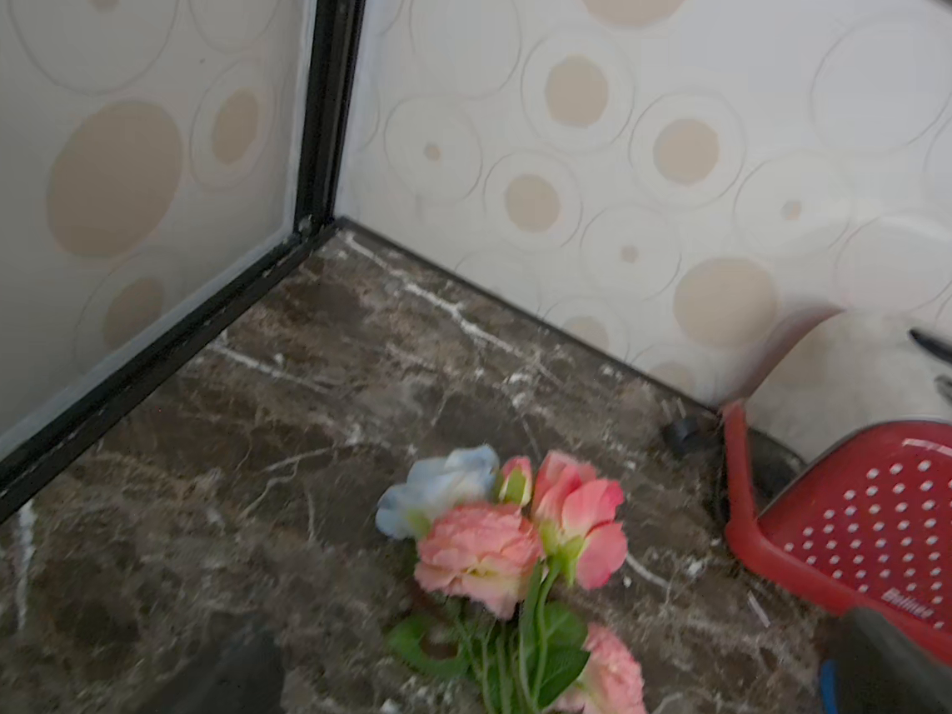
**Question:** How much approach distance remains between the fingertips and the flowers?
**Answer:** Approx. 16.7cm

**Question:** Hey, is the red polka-dot toaster within 80cm of your fingertips right now? Write 1 for yes and 0 for no.
**Answer:** 1

**Question:** can u tell if the flowers is left or right of gripper
**Answer:** Left

